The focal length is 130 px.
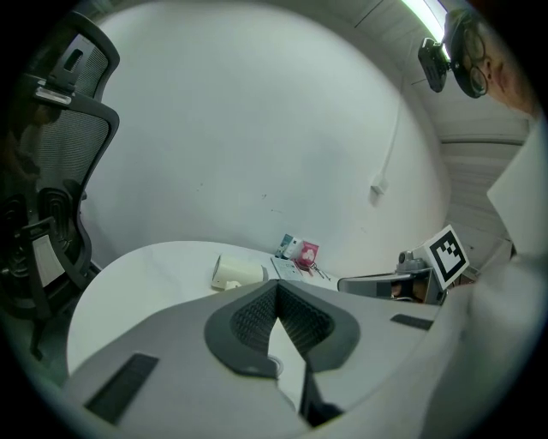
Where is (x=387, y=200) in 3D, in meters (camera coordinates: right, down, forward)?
(0.692, -0.111, 0.643)

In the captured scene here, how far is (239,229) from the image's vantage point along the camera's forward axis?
20.04 inches

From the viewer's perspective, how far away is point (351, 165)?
0.543 m

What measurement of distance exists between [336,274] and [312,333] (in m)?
0.760

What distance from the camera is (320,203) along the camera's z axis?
557mm

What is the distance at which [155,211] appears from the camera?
41.6cm

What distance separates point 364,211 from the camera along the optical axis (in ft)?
2.034

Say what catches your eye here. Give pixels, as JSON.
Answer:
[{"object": "ceiling tube light", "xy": [426, 14]}]

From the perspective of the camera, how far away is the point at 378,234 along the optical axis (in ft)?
2.262

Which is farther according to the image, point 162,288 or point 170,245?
point 170,245

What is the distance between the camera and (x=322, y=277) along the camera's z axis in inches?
22.60

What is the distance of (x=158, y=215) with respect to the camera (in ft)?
1.388

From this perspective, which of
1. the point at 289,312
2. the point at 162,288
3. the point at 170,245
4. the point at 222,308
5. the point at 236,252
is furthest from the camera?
the point at 236,252

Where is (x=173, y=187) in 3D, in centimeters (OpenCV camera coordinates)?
(-39.1, -11.9, 41.7)

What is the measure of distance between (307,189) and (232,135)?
0.370 meters

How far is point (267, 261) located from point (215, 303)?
1.387 feet

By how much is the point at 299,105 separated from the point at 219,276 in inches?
25.76

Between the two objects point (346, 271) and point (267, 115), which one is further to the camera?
point (346, 271)
